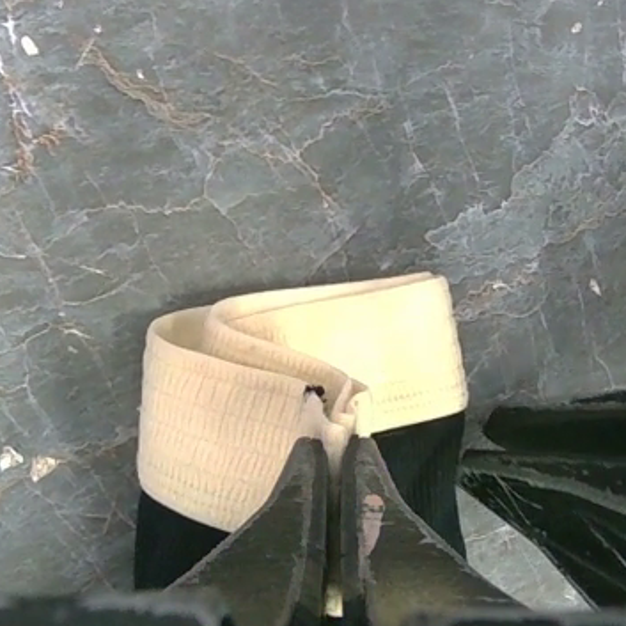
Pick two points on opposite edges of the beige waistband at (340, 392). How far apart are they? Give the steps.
Real span ≈ 7.6 cm
Endpoints: (140, 431), (462, 369)
Span in the image = √((462 − 140)² + (431 − 369)²) = 328 px
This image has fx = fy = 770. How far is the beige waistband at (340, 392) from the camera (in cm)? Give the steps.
Depth = focal length × real span ÷ span in the image = 770 × 7.6 ÷ 328 = 17.8 cm
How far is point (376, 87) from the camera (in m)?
0.20
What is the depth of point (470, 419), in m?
0.22
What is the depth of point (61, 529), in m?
0.18
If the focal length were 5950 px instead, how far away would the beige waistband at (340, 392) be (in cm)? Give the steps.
Depth = focal length × real span ÷ span in the image = 5950 × 7.6 ÷ 328 = 137.9 cm
